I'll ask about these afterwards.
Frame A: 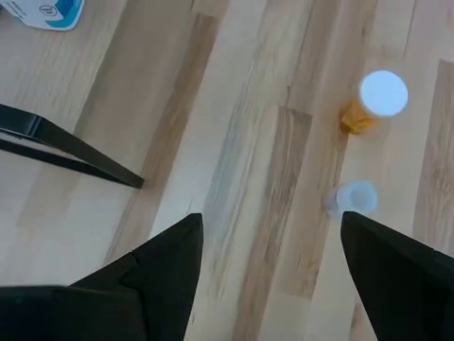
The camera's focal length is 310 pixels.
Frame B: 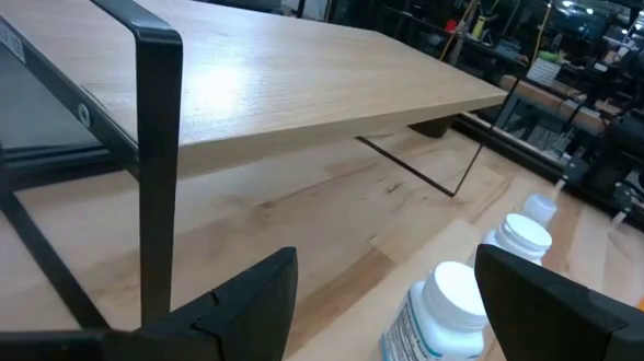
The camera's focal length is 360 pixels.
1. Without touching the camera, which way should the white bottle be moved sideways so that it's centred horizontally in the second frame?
Left
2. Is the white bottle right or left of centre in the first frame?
Left
